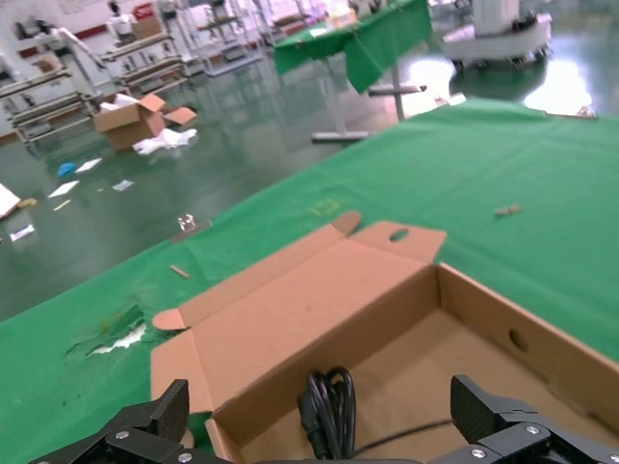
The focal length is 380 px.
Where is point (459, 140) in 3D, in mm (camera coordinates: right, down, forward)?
(267, -156, 659)

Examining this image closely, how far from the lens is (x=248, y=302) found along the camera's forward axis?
1.522ft

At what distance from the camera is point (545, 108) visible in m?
0.675

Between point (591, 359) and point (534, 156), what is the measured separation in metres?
0.401

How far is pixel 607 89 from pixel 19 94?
745.1 cm

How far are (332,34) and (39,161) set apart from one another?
4405 mm

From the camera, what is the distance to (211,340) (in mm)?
410

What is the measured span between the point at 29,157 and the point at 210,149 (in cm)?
329.9

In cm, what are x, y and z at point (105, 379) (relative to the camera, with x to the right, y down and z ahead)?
(-22.8, 17.0, 42.7)

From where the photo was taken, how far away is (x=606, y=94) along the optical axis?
230.3 centimetres

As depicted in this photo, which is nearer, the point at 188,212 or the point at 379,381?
the point at 379,381

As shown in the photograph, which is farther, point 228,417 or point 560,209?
point 560,209

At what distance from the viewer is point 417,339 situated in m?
0.359

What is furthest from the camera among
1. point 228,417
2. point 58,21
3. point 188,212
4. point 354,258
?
point 58,21

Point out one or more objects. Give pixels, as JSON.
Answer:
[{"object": "power cord", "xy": [329, 411]}]

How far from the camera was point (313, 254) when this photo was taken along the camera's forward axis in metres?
0.511

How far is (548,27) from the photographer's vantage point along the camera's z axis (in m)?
2.873

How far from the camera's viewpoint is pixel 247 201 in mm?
687
